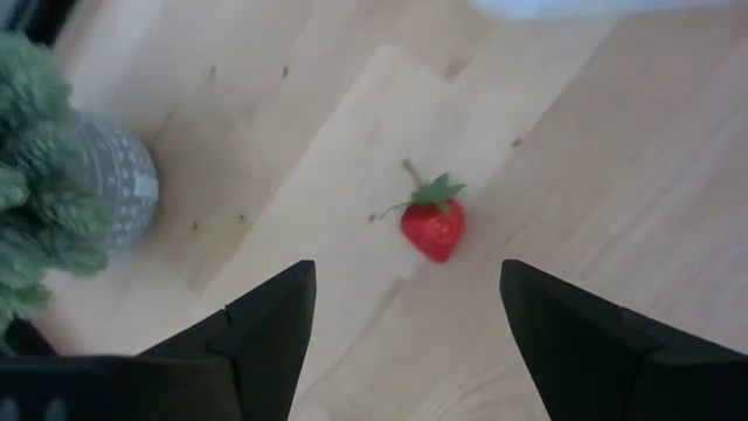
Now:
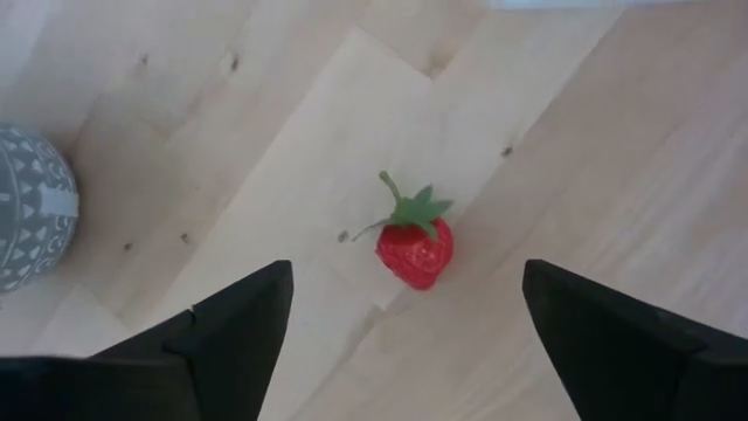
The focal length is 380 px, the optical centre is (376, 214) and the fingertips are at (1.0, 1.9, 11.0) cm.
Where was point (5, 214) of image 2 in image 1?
[111, 194]
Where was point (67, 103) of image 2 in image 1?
[151, 106]
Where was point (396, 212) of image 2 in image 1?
[417, 192]
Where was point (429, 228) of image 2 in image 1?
[444, 206]
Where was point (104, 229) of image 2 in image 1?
[178, 209]
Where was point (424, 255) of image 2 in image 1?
[439, 230]
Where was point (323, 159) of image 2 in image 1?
[356, 151]
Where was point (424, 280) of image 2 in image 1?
[440, 253]
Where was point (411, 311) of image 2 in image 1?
[429, 282]
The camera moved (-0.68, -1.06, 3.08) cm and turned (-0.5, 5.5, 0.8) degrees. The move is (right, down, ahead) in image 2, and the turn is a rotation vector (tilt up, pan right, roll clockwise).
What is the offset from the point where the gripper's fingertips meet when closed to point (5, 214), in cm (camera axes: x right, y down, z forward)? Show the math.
Match in image 1: (111, 194)
Lens distortion: small
Corrected for the turn = (111, 194) rotated by (0.5, -5.5, -0.8) degrees = (52, 193)
Parallax in x = 52 - 5 = 47 px
Pixels from centre = 52 - 376 = -324 px
Depth = (focal length · move right - pixels from centre · move ahead) / parallax = (380 · (-0.68) - (-324) · 3.08) / 47 = (-258.4 - (-997.92)) / 47 = 739.52 / 47 = 15.7 cm
Right of the camera ≈ -15.6 cm
Down from the camera ≈ 0.0 cm
Offset = (right, down, depth) - fingertips = (-15.6, 0.0, 15.7) - (1.0, 1.9, 11.0) = (-16.6, -1.9, 4.7) cm
Is that point where the fingertips would close? no
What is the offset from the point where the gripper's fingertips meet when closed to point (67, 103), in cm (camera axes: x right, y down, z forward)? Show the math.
Match in image 1: (151, 106)
Lens distortion: small
Corrected for the turn = (151, 106) rotated by (0.5, -5.5, -0.8) degrees = (96, 99)
Parallax in x = 96 - 67 = 29 px
Pixels from centre = 96 - 376 = -280 px
Depth = (focal length · move right - pixels from centre · move ahead) / parallax = (380 · (-0.68) - (-280) · 3.08) / 29 = (-258.4 - (-862.4)) / 29 = 604 / 29 = 20.8 cm
Right of the camera ≈ -17.2 cm
Down from the camera ≈ -6.2 cm
Offset = (right, down, depth) - fingertips = (-17.2, -6.2, 20.8) - (1.0, 1.9, 11.0) = (-18.2, -8.1, 9.8) cm
Is that point where the fingertips would close? no
